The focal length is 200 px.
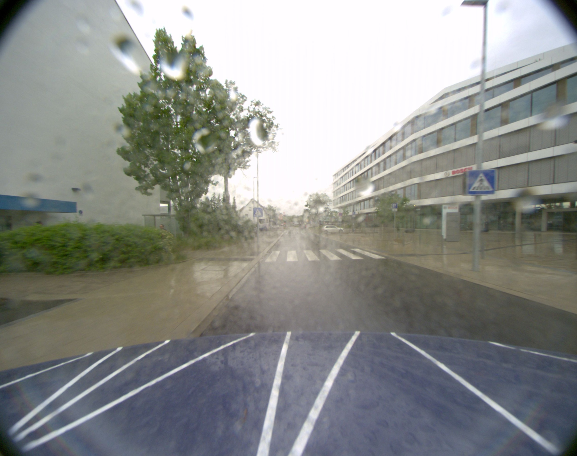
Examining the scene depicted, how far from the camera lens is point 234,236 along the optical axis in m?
19.3

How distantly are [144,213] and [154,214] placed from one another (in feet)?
4.62

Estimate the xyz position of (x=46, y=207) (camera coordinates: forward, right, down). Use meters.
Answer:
(9.72, -11.66, -1.07)

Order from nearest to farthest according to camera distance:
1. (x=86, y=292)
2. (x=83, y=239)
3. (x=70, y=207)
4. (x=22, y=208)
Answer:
(x=86, y=292) < (x=83, y=239) < (x=22, y=208) < (x=70, y=207)

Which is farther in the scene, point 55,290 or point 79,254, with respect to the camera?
point 79,254

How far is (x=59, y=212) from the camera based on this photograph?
1026cm

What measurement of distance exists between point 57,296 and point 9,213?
30.4ft

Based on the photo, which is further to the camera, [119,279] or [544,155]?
[544,155]

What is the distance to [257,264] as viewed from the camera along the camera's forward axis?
9.08m

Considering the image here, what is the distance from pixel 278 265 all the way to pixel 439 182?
37.9 m

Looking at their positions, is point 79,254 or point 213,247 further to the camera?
point 213,247

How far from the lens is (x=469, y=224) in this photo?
32946 mm

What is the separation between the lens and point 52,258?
6.13m

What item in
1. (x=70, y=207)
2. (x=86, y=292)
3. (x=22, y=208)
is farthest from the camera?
(x=70, y=207)

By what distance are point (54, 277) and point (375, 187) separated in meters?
60.2

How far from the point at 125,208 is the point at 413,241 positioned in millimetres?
23299

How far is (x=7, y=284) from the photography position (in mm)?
5921

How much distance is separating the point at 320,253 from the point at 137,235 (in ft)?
29.4

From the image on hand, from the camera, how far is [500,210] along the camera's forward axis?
32.7 meters

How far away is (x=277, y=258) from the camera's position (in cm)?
1080

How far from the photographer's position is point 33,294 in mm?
5048

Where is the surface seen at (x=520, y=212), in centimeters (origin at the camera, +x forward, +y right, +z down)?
(2779, 3161, -249)

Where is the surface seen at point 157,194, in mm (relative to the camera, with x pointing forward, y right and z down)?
(20588, -13407, -3618)
